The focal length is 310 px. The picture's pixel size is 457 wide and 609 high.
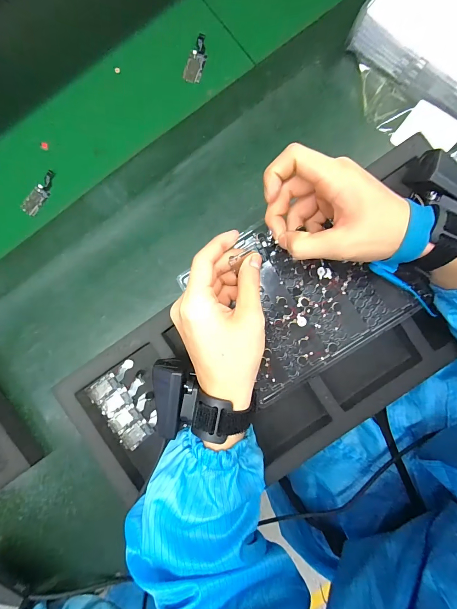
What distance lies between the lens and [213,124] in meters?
0.367

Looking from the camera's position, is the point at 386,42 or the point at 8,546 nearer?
the point at 386,42

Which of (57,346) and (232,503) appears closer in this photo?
(232,503)

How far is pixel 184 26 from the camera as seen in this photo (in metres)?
0.376

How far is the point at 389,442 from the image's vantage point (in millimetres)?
415

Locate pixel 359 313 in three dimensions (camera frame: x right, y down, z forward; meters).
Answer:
(0.140, 0.010, 0.329)

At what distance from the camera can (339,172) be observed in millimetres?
227

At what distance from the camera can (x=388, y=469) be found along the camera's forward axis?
1.329 feet

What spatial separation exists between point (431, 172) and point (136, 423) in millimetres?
384

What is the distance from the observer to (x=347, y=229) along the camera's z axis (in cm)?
23.4

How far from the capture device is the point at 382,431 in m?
0.424

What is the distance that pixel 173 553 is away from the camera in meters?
0.244

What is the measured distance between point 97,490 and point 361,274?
394mm

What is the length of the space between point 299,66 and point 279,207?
0.227m

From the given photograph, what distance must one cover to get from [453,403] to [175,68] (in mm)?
584

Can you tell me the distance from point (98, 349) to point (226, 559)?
0.252 meters

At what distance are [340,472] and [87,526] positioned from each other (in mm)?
329

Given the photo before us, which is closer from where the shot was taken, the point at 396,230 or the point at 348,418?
the point at 396,230

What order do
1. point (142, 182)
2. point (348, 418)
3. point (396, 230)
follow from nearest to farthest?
point (396, 230) < point (348, 418) < point (142, 182)

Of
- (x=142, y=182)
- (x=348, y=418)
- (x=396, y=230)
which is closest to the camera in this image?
(x=396, y=230)

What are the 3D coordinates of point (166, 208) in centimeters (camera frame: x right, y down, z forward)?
(-7.6, -11.7, 37.3)

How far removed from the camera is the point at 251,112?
365 millimetres

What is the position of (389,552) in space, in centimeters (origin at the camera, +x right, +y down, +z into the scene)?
(15.0, 23.1, 28.6)
